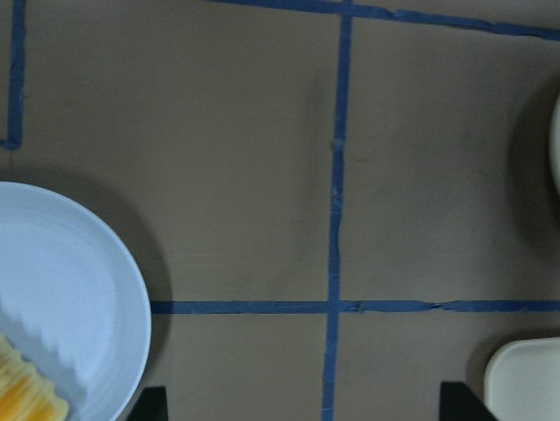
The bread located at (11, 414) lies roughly 226mm from the fingertips.
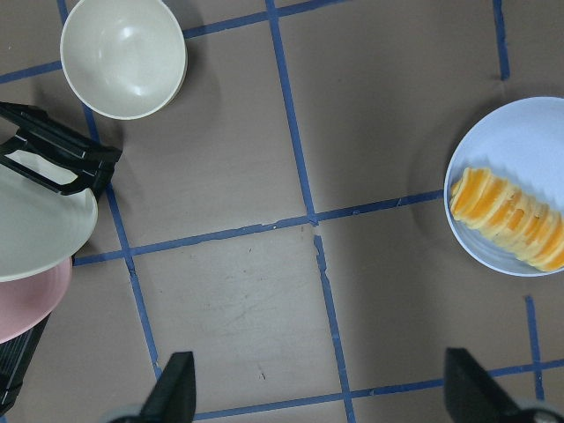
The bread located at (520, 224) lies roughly 369mm from the fingertips.
